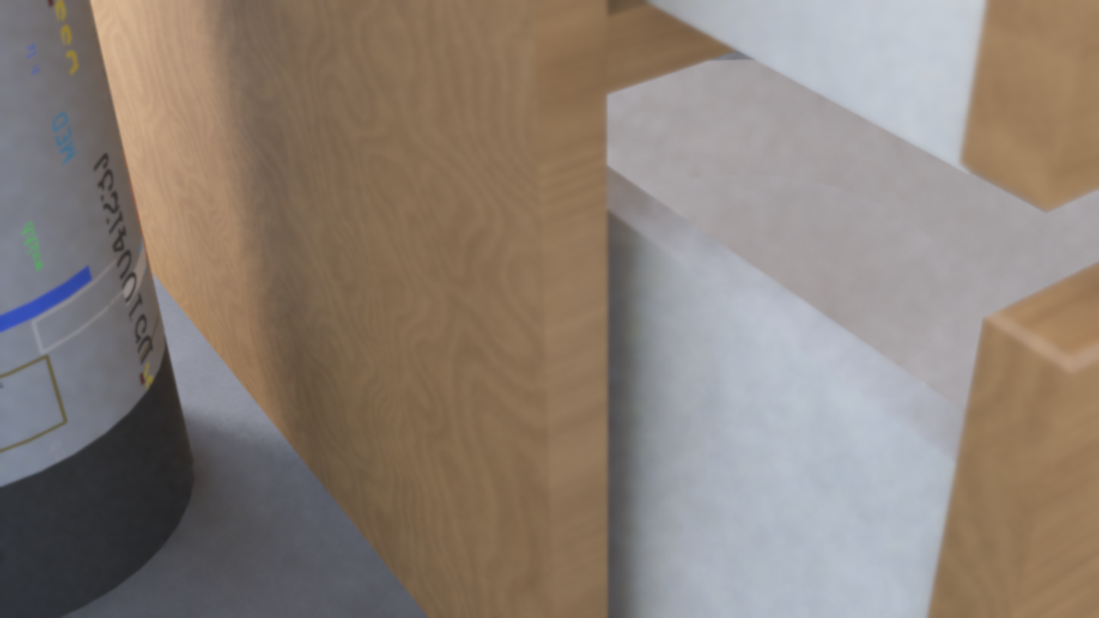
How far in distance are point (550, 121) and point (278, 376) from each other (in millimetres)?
169

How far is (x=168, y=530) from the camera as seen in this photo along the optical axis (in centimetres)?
32.7

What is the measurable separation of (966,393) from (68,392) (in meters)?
0.191

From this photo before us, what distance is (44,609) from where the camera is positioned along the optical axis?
305 millimetres

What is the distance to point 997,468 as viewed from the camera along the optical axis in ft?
0.530

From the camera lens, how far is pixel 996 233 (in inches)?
14.96

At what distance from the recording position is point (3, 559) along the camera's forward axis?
0.964 feet

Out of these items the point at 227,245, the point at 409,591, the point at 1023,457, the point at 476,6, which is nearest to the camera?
the point at 1023,457

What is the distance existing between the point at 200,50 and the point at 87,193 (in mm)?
47

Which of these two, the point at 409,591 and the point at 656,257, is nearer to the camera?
the point at 656,257

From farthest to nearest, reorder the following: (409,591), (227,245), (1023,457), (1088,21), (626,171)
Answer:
(626,171), (227,245), (409,591), (1023,457), (1088,21)

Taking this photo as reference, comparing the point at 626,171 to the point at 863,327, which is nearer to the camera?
the point at 863,327

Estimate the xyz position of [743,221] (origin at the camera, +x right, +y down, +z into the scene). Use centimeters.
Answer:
(5.5, -2.5, 39.9)

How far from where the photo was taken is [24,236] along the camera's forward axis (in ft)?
0.864

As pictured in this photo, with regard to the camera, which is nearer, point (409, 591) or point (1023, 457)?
point (1023, 457)

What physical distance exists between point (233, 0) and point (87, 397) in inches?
3.38

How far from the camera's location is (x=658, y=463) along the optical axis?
234 mm

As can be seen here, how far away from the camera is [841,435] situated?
188 mm

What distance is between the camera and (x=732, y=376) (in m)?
0.206

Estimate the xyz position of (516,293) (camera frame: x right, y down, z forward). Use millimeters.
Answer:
(-5, -2, 213)

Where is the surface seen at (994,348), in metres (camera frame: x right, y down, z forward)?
(0.049, 0.004, 0.155)

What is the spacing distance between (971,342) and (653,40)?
0.179m

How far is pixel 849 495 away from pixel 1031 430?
4.0cm
